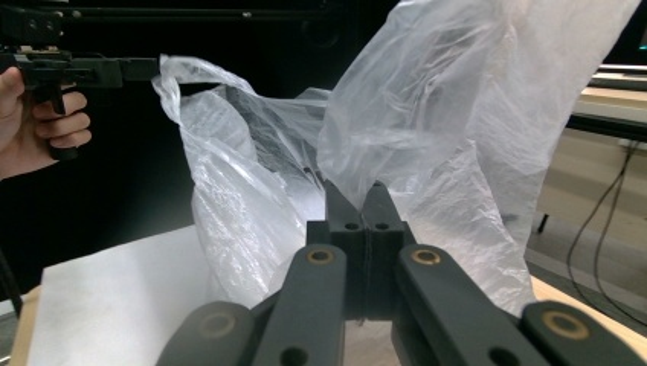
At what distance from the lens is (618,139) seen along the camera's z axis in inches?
43.76

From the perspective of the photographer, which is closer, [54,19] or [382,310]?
[382,310]

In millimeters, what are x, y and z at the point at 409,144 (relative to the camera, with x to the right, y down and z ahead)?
(32, -14, 122)

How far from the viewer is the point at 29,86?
11.55 inches

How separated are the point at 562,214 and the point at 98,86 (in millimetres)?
1554

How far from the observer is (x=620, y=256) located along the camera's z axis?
4.782 feet

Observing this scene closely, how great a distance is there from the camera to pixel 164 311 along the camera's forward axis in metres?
0.390

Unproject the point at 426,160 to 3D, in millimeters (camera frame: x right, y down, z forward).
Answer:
(38, -8, 122)

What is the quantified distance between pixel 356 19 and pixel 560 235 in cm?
143.4

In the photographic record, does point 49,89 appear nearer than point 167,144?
Yes

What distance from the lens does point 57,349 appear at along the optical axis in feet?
1.140

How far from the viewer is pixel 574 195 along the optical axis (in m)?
1.261

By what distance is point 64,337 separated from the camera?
0.362 meters

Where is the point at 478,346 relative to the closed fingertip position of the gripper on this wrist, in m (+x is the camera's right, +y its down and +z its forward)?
(0.014, 0.017, -0.065)

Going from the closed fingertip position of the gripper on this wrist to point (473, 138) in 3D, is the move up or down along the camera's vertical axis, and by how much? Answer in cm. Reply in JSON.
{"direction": "up", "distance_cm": 2.4}

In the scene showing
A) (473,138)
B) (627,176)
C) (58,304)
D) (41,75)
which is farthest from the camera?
(627,176)

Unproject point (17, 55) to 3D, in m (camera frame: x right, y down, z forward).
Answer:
(-0.273, -0.114, 0.295)

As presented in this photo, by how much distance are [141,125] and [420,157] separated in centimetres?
131.2

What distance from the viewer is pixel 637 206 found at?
3.701 ft

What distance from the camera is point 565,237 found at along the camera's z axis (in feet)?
5.304

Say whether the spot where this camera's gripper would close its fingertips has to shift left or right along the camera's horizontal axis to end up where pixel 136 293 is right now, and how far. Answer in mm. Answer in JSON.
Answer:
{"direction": "left", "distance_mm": 246}

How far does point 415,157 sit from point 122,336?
0.391 metres

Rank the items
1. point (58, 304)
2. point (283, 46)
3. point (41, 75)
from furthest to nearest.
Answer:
1. point (283, 46)
2. point (58, 304)
3. point (41, 75)

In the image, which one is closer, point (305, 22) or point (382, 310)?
point (382, 310)

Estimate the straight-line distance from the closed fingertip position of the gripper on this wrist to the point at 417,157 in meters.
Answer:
0.032

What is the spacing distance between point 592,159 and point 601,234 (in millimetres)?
287

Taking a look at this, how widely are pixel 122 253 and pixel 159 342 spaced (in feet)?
0.664
